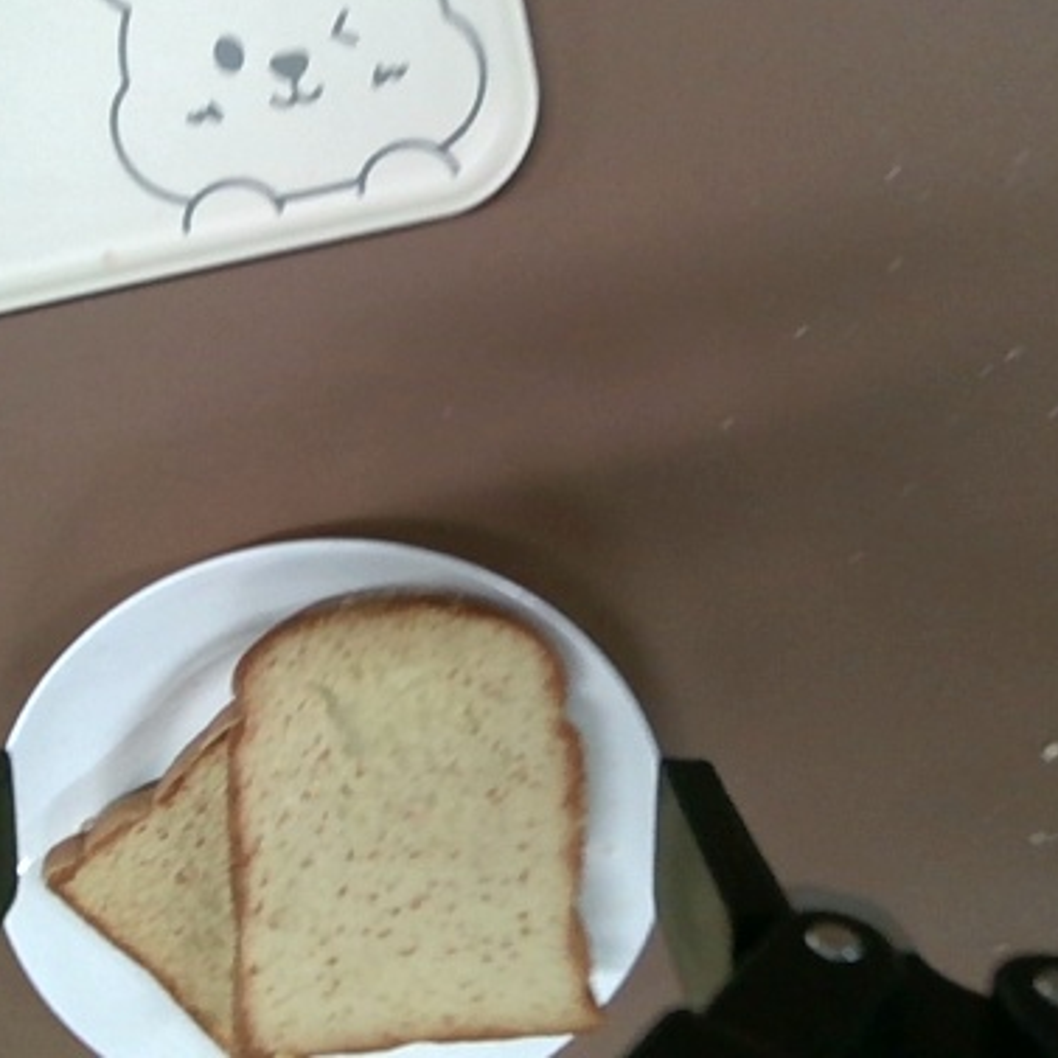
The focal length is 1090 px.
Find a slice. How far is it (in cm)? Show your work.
Location: (405, 764)
Edge pixels: (231, 831), (581, 808)
Span in the image = √((581 - 231)² + (831 - 808)²) = 351 px
Actual span ≈ 10.8 cm
Distance = focal length × actual span / span in the image = 1090 × 10.8 / 351 = 33.5 cm
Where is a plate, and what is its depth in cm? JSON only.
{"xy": [138, 686], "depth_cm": 35.4}
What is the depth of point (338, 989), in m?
0.33
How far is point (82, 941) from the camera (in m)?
0.36
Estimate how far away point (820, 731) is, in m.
0.39
